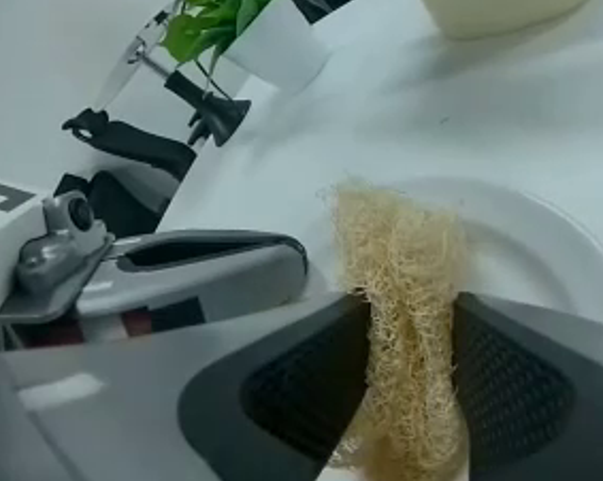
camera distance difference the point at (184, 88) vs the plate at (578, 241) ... 41.7 centimetres
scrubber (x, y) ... (388, 316)
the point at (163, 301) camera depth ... 13.9 centimetres
